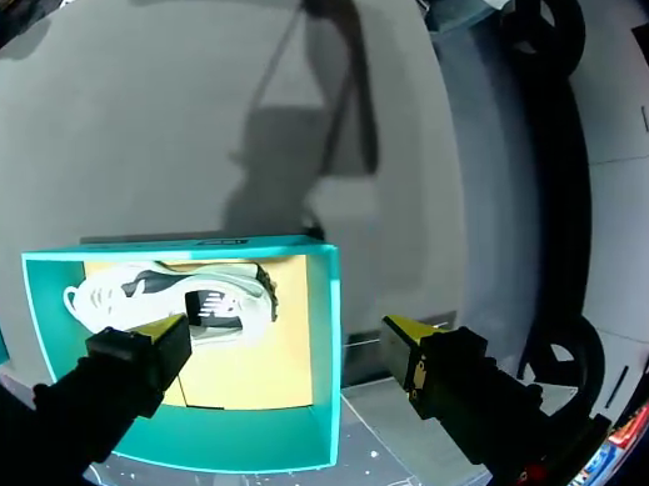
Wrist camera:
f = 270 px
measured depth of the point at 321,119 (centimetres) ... 35.8
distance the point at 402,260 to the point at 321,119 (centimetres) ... 24.6
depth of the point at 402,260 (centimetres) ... 40.3
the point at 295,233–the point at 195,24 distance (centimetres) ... 40.1
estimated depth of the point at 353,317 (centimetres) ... 39.2
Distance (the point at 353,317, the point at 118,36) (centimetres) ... 65.7
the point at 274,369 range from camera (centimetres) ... 36.7
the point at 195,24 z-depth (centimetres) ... 29.3
